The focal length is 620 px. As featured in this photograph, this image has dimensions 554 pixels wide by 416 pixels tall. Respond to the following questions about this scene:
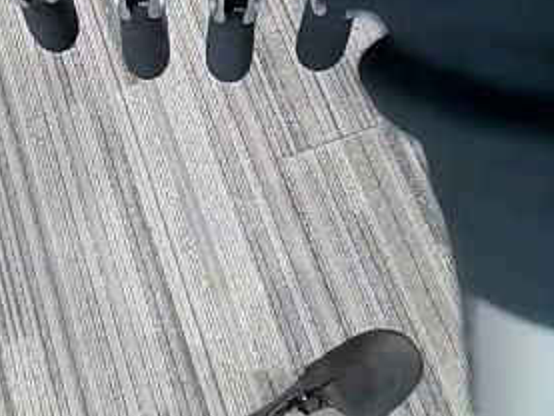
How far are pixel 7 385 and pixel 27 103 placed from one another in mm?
296

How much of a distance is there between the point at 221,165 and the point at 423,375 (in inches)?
11.14

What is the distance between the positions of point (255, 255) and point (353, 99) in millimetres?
204

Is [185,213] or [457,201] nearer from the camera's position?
[457,201]

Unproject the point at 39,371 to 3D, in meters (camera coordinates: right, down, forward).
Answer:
(-0.233, 0.159, 0.604)

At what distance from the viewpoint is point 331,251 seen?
654 millimetres

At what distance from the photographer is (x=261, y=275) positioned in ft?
2.113

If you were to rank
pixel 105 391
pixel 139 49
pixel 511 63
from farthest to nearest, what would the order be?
pixel 105 391 → pixel 139 49 → pixel 511 63

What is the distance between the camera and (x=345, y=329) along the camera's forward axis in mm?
640

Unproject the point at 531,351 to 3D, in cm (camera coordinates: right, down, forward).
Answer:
(3.3, 1.9, 9.0)

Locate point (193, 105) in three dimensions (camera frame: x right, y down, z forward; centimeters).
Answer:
(-9.4, -11.4, 68.0)

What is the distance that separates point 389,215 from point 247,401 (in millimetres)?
233

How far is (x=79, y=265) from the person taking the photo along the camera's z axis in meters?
0.630

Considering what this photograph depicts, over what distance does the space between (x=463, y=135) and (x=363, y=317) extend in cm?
59.0

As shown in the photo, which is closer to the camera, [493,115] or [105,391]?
[493,115]

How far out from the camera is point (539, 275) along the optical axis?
0.078 m

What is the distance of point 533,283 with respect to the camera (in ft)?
0.262

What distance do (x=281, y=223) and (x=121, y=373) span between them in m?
0.217

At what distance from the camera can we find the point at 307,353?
632 mm

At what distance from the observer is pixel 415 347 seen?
0.627 meters

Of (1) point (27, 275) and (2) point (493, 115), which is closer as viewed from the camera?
(2) point (493, 115)

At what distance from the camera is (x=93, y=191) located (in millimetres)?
649

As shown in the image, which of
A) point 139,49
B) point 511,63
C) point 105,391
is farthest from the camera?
point 105,391
